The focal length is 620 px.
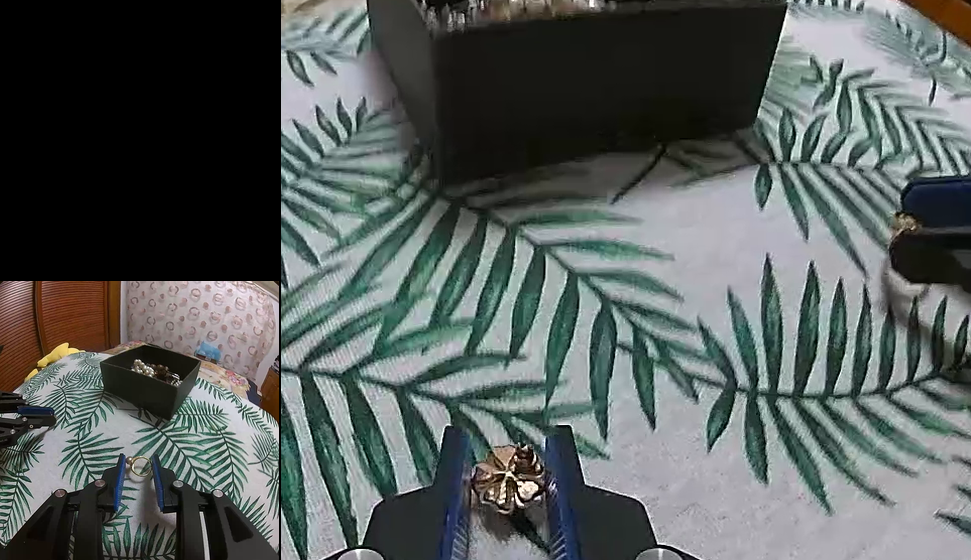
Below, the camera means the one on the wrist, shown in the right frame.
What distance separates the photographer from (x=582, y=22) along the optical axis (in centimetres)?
16.8

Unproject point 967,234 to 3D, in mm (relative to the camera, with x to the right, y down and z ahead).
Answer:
(100, -13, 161)

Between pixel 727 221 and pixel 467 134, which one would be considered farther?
pixel 727 221

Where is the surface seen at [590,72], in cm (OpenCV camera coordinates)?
(-0.9, -6.4, 18.3)

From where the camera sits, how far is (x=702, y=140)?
23.1 cm

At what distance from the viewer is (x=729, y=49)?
0.204 metres

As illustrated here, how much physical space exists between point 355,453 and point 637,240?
102 millimetres

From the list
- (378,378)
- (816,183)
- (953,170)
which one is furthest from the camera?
(953,170)

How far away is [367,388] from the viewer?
139mm

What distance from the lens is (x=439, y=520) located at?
8.8 centimetres

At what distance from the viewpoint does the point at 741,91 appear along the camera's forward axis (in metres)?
0.222

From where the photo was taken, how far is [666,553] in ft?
0.269

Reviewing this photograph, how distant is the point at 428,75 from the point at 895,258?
0.482ft

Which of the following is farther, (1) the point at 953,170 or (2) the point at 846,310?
(1) the point at 953,170

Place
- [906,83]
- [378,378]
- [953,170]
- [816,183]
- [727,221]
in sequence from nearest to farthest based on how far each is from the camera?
1. [378,378]
2. [727,221]
3. [816,183]
4. [953,170]
5. [906,83]

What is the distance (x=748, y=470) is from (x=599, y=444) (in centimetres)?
3.7

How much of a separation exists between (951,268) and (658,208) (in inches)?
3.72

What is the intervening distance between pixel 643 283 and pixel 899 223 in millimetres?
93

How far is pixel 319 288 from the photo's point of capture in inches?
6.16

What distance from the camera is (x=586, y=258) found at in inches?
7.08

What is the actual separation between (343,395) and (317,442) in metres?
0.014

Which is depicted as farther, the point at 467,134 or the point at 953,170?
the point at 953,170

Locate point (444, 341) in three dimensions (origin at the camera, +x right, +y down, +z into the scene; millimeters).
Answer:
(-46, 16, 152)
